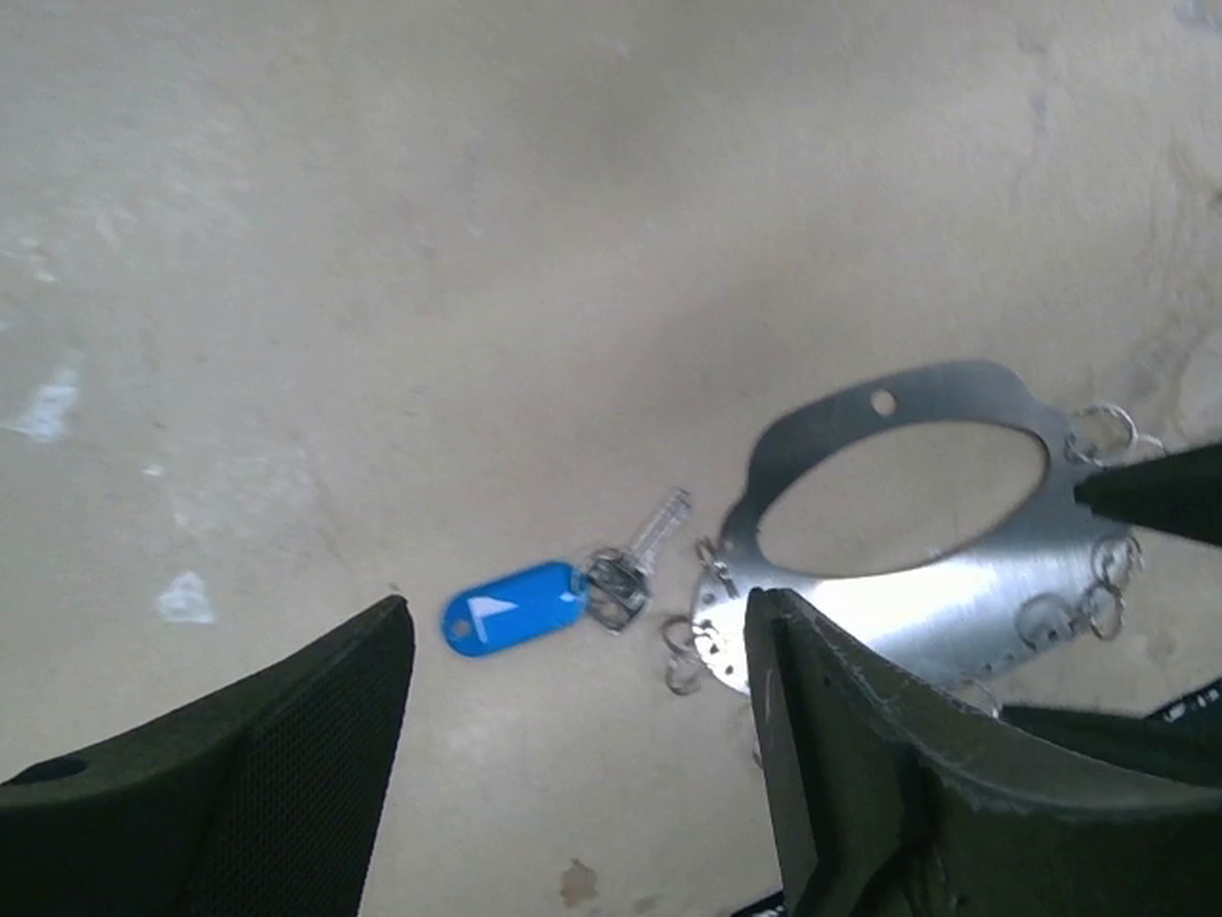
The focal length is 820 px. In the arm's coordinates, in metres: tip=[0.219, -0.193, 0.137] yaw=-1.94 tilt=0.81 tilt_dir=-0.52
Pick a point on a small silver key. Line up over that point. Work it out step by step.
Small silver key: pixel (619, 572)
Going straight down, the gripper lands at: (547, 523)
Gap right in the picture ~ 0.025 m
Gap up in the picture ~ -0.016 m
Picture right, in the arm's axes = (cos(yaw), sin(yaw)) = (cos(-1.94), sin(-1.94)) = (-0.361, -0.933)
Picture up, in the arm's axes = (-sin(yaw), cos(yaw)) = (0.933, -0.361)
Move = gap right * picture right + gap up * picture up = 0.025 * (-0.361, -0.933) + (-0.016) * (0.933, -0.361) = (-0.024, -0.018) m
New position = tip + move = (0.219, -0.193) + (-0.024, -0.018) = (0.195, -0.211) m
Distance to move = sqrt((-0.024)**2 + (-0.018)**2) = 0.030 m
Lined up already (within 0.02 m)? 0.030 >= 0.02, so no
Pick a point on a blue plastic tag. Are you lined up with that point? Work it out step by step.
Blue plastic tag: pixel (529, 602)
Going straight down, the gripper lands at: (547, 523)
Gap right in the picture ~ -0.005 m
Gap up in the picture ~ -0.026 m
Picture right, in the arm's axes = (cos(yaw), sin(yaw)) = (cos(-1.94), sin(-1.94)) = (-0.361, -0.933)
Picture up, in the arm's axes = (-sin(yaw), cos(yaw)) = (0.933, -0.361)
Move = gap right * picture right + gap up * picture up = -0.005 * (-0.361, -0.933) + (-0.026) * (0.933, -0.361) = (-0.022, 0.014) m
New position = tip + move = (0.219, -0.193) + (-0.022, 0.014) = (0.197, -0.179) m
Distance to move = sqrt((-0.022)**2 + 0.014**2) = 0.026 m
Lined up (within 0.02 m)? 0.026 >= 0.02, so no
